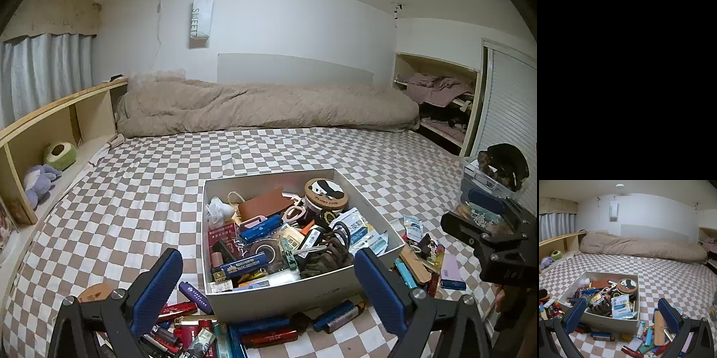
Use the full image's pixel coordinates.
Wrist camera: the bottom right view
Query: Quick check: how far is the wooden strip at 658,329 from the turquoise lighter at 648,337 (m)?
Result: It comes to 0.054 metres.
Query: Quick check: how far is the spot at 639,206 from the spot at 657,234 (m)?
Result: It comes to 0.520 metres.
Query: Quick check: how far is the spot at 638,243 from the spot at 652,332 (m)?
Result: It comes to 1.014 metres.
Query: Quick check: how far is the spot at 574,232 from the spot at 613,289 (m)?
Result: It comes to 1.467 metres.
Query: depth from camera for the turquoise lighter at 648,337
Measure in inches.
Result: 8.6 inches, roughly.
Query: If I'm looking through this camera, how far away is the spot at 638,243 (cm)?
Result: Roughly 107.8 centimetres from the viewpoint.
